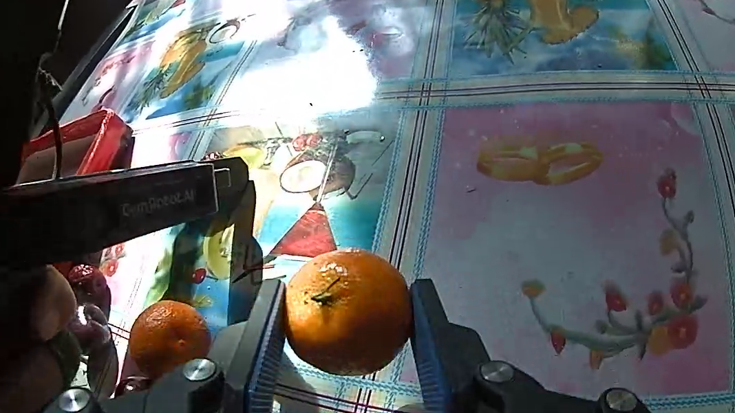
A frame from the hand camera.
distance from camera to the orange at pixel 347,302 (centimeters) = 10.4
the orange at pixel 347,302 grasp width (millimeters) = 33
